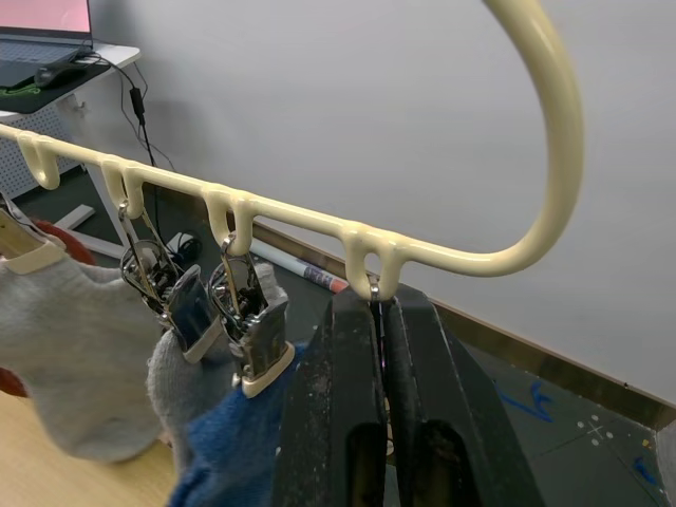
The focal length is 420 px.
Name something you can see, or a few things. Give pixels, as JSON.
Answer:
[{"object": "hanging blue sock", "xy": [238, 449]}]

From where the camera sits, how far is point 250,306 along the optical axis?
116 mm

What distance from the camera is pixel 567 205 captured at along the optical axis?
71 millimetres

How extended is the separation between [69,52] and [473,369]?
122.9 centimetres

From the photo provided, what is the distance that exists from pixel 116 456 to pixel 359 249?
0.29 m

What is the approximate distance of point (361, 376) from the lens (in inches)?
2.58

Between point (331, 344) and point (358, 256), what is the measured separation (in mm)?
20

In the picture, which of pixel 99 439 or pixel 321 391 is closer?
pixel 321 391

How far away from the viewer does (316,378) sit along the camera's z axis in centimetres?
6.7

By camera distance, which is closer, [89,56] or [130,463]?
[130,463]

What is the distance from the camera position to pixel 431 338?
0.07 meters

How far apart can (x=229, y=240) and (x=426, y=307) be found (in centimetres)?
5.0

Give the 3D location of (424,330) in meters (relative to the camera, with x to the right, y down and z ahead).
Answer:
(0.016, 0.014, 0.077)

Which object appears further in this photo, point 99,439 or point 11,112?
point 11,112

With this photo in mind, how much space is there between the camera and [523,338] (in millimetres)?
1037

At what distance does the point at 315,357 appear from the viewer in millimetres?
72

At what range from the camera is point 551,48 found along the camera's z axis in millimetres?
65

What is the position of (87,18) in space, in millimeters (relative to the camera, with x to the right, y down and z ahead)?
(-607, -560, 982)
